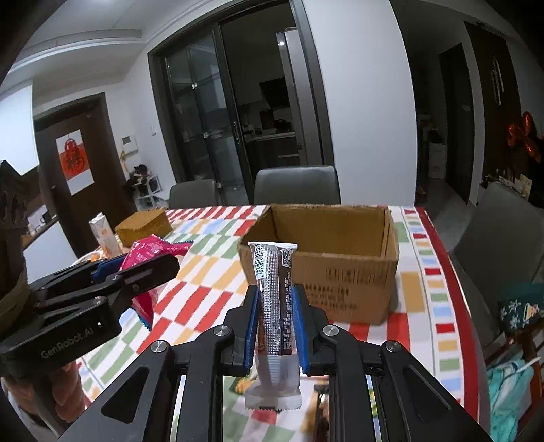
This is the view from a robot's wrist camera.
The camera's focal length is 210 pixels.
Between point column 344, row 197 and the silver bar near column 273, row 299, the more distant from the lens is point column 344, row 197.
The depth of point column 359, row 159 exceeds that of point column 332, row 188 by 1.5 feet.
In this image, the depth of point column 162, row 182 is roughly 6.6 feet.
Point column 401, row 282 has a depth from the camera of 1.2 feet.
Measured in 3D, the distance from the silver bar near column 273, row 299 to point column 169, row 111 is 7.3 feet.
